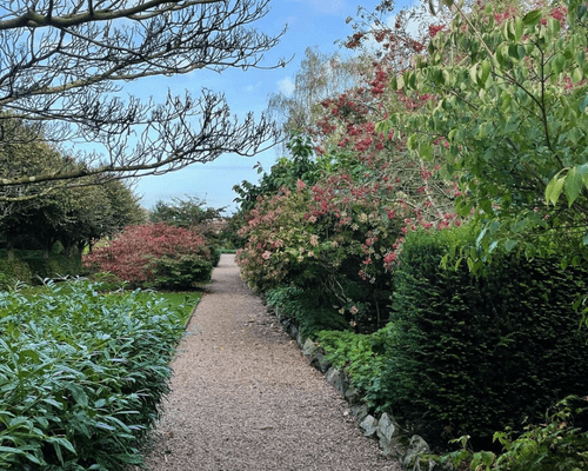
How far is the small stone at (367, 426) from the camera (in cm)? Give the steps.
Opposite edges: (377, 420), (364, 434)
True span: about 18.7 cm
Span in the image = sqrt((377 - 364)^2 + (434 - 420)^2) = 19 px
Focal length: about 540 px
Distance = focal length * true span / span in the image = 540 * 18.7 / 19 = 531.5 cm
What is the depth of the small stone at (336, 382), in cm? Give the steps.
Opposite edges: (327, 370), (346, 389)
True span: about 33.4 cm
Span in the image = sqrt((346 - 327)^2 + (389 - 370)^2) = 27 px
Distance = focal length * true span / span in the image = 540 * 33.4 / 27 = 668.0 cm
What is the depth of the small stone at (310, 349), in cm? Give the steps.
Opposite edges: (309, 338), (309, 357)
True span: about 30.7 cm
Span in the image = 357 - 338 = 19 px
Distance = focal length * true span / span in the image = 540 * 30.7 / 19 = 872.5 cm
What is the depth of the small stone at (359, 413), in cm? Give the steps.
Opposite edges: (350, 411), (368, 411)
True span: about 18.7 cm
Span in the image = 368 - 350 = 18 px
Distance = focal length * true span / span in the image = 540 * 18.7 / 18 = 561.0 cm
